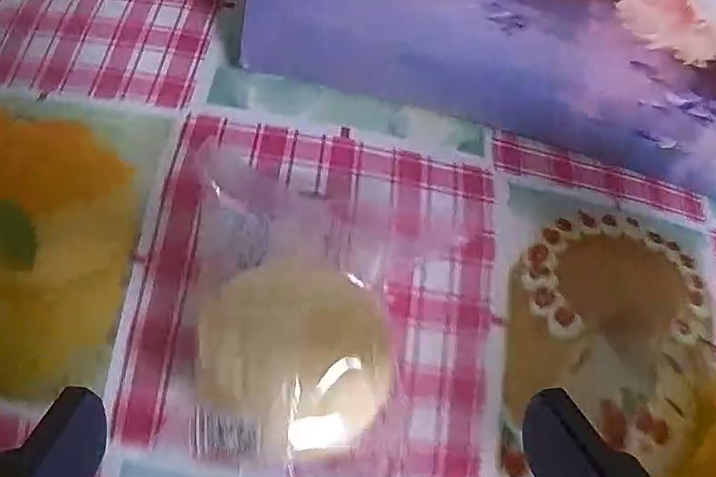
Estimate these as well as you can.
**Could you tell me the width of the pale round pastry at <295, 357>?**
Maybe 53 mm.

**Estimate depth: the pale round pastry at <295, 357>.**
Roughly 140 mm.

